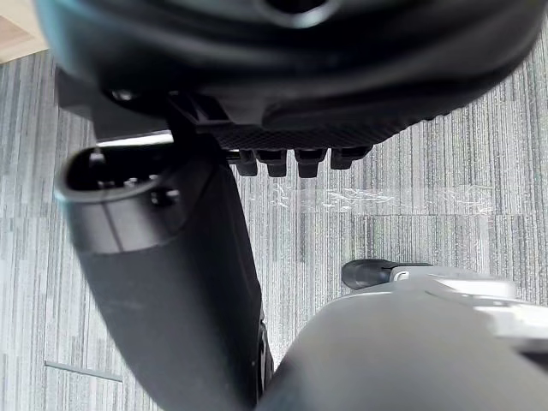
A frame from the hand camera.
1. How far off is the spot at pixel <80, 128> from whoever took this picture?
829 mm
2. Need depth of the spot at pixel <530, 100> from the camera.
533 mm
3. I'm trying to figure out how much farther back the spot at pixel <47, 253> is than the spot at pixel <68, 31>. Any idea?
792 mm
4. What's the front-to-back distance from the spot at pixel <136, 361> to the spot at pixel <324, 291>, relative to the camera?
560 mm
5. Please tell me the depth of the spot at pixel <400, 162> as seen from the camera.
588 mm
